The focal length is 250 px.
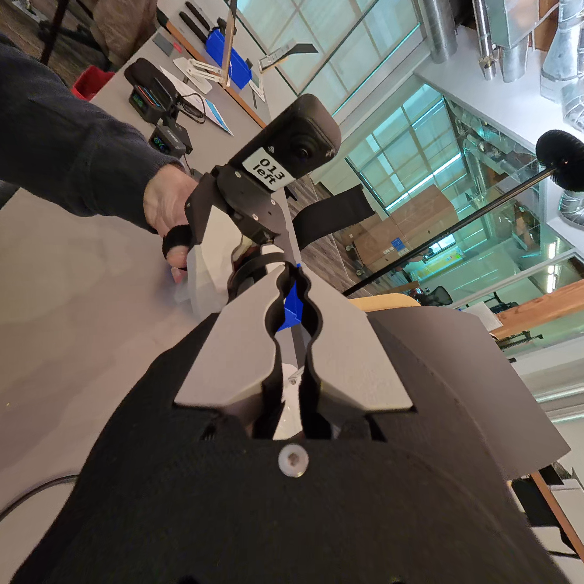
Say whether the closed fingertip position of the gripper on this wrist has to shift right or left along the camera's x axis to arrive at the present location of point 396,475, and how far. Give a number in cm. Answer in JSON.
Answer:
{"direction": "right", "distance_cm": 2.0}

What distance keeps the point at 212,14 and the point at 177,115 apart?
4.198 m

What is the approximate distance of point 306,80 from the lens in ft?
14.142

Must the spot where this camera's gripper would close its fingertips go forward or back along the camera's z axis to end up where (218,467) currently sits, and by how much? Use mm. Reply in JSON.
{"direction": "back", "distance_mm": 104}

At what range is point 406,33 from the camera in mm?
4028

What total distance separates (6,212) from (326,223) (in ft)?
4.014

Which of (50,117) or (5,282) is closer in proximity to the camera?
(50,117)

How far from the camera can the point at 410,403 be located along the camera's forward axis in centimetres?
6.5

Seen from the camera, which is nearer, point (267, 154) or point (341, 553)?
point (341, 553)

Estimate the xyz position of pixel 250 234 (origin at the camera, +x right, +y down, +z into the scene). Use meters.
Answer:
(-0.036, -0.050, 0.210)

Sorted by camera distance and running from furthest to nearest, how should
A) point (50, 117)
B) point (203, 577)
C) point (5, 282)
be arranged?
point (5, 282), point (50, 117), point (203, 577)

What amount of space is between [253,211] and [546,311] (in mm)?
2854

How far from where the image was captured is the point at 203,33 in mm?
1695

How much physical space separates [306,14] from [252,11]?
802 mm

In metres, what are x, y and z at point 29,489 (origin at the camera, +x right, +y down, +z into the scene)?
(-0.250, 0.188, 0.233)

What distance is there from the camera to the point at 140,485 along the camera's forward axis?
0.046m

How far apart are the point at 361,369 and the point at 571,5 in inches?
145.44

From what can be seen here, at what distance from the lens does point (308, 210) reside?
5.250 ft

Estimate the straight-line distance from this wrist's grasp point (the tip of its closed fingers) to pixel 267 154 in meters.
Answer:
0.105

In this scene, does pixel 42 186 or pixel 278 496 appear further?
pixel 42 186

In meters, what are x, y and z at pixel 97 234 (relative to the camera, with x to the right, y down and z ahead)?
(-0.329, -0.098, 0.415)

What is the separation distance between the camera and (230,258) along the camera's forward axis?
0.542 ft

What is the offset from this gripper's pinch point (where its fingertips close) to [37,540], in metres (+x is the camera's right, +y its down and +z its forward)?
(-0.231, 0.240, 0.070)

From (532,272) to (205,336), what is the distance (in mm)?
4489

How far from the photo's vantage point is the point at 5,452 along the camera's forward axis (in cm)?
23.4

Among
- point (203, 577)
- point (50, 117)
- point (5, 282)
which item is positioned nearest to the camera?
point (203, 577)

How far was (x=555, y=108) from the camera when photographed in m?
2.531
